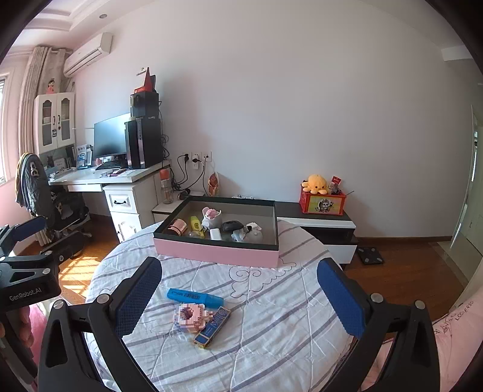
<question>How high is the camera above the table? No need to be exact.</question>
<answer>around 11 in</answer>
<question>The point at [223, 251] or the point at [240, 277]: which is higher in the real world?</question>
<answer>the point at [223, 251]</answer>
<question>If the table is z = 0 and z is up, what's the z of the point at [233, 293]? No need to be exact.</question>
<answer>around 0 in</answer>
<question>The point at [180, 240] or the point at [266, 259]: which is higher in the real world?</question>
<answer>the point at [180, 240]</answer>
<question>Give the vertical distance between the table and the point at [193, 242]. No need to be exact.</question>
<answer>around 2 in</answer>
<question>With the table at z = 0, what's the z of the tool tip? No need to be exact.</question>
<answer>around 7 in</answer>
